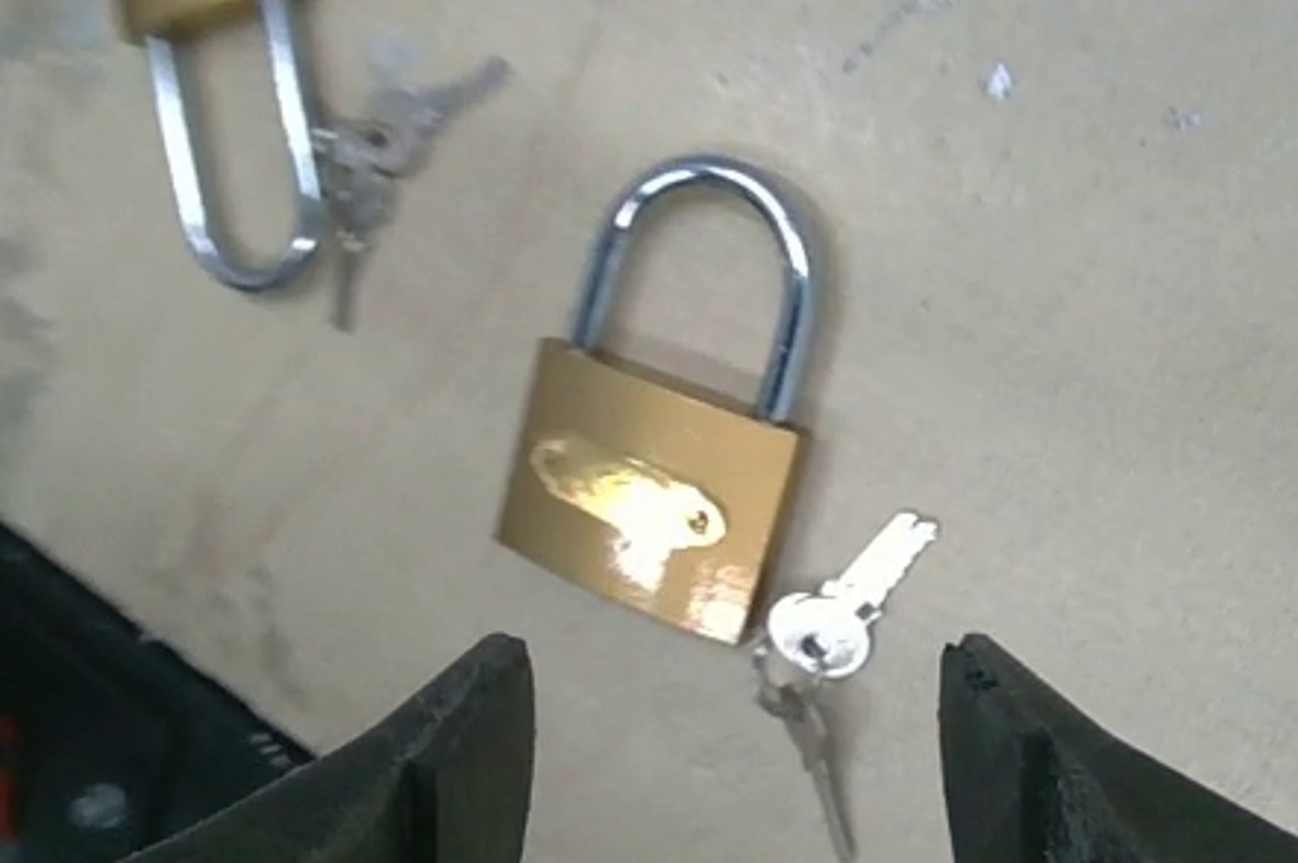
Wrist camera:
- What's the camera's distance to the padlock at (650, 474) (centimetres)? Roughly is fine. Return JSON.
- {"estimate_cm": 28}
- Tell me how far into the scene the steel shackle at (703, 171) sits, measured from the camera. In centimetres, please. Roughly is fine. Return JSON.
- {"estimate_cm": 27}
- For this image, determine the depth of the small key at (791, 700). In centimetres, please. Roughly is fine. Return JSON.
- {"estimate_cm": 29}
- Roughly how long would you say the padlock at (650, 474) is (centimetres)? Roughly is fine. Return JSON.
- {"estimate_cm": 10}
